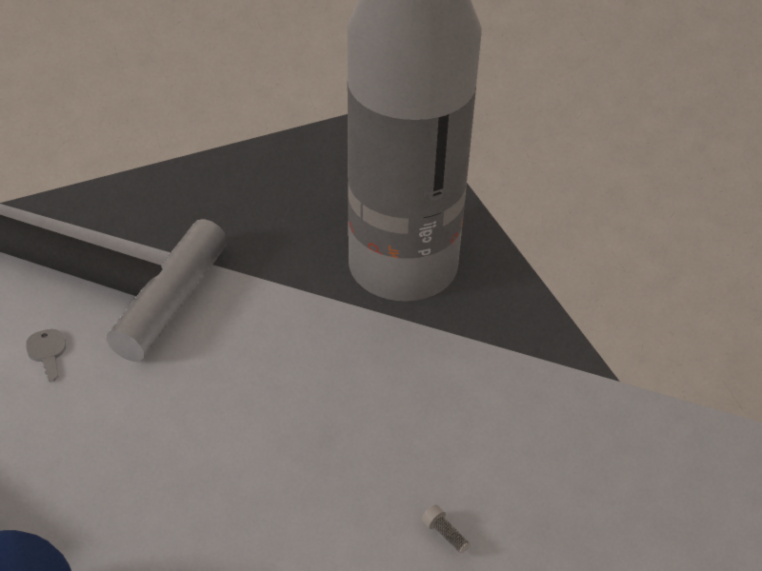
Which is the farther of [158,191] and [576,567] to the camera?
[158,191]

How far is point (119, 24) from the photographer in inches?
101.44

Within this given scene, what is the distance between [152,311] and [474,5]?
216.4 cm

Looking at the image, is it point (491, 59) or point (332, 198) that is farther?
point (491, 59)

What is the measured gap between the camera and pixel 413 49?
569 mm

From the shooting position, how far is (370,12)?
574 mm

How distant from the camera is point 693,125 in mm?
2338

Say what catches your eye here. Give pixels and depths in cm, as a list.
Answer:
- key (47, 349): 66.7 cm

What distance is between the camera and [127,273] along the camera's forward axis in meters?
0.687

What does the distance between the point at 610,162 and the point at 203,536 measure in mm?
1807

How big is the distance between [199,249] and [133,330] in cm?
7.9

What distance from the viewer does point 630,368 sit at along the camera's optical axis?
6.068 ft

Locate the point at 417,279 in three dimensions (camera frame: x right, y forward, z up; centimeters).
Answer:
(2.4, 69.3, 0.4)

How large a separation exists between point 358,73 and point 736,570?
0.342 meters

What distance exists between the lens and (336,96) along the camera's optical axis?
7.834 feet

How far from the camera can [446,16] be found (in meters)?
0.567

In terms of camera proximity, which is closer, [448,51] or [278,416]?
[448,51]

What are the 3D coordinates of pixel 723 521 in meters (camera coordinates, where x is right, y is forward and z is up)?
(0.192, 0.593, -0.132)
